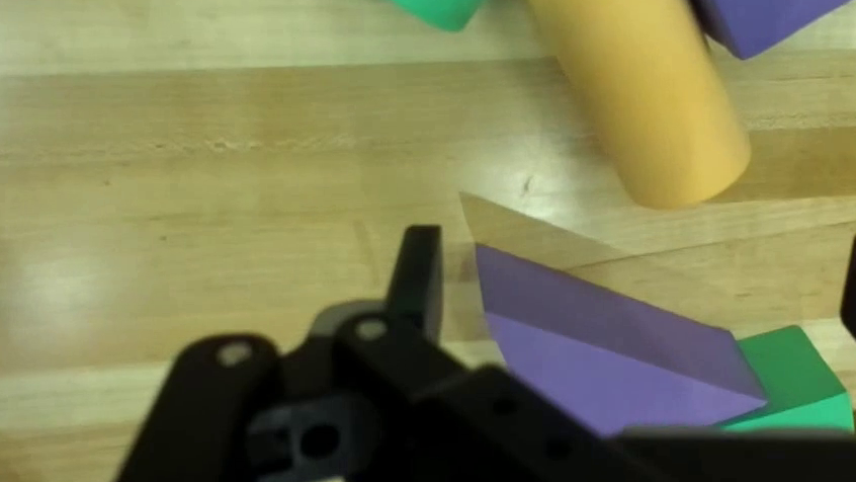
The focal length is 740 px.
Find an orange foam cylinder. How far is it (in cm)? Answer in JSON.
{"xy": [636, 58], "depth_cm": 18.1}
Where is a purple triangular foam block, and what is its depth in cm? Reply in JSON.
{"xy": [607, 351], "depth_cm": 22.8}
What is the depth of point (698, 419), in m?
0.243
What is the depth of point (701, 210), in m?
0.249
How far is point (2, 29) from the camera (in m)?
0.199
